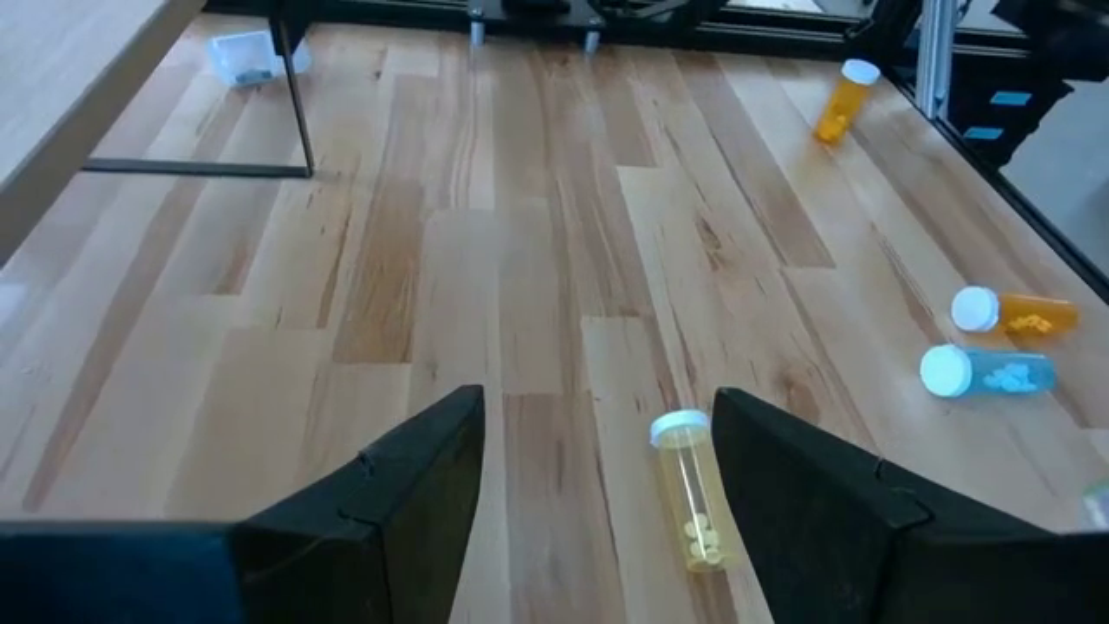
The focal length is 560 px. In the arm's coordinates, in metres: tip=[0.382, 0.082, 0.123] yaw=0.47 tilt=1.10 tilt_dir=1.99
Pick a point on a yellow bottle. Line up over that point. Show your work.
Yellow bottle: at (687, 486)
Where the gripper would land: (551, 613)
Offset right in the image ≈ 0.060 m
Offset up in the image ≈ 0.054 m
Image right, in the arm's axes = (cos(yaw), sin(yaw)) = (cos(0.47), sin(0.47)) = (0.892, 0.453)
Image up, in the arm's axes = (-sin(yaw), cos(yaw)) = (-0.453, 0.892)
Move = offset right × image right + offset up × image up = 0.060 × (0.892, 0.453) + 0.054 × (-0.453, 0.892) = (0.029, 0.075) m
Target = tip + move = (0.382, 0.082) + (0.029, 0.075) = (0.411, 0.157) m
Distance to move = √(0.029² + 0.075²) = 0.080 m
Lined up already (within 0.02 m)? 0.080 ≥ 0.02, so no
